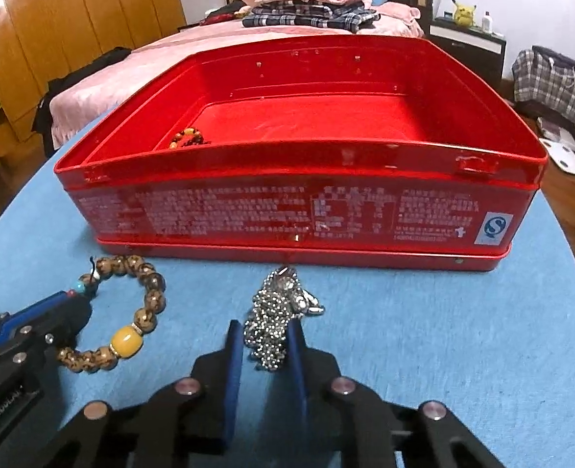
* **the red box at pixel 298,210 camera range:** 12.4 cm
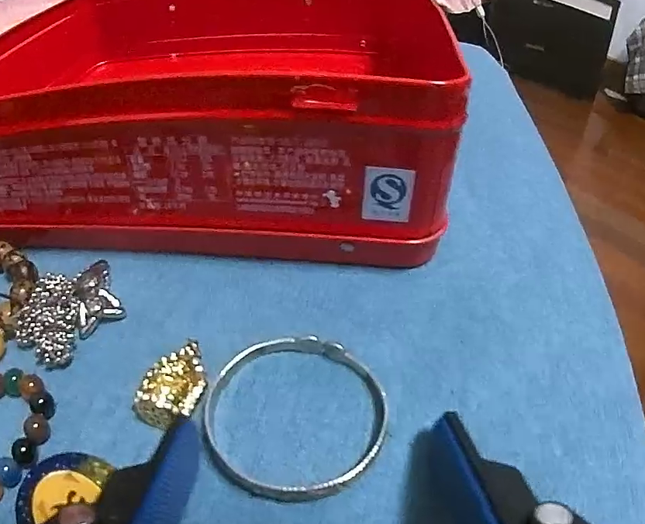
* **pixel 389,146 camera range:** 13.6 cm
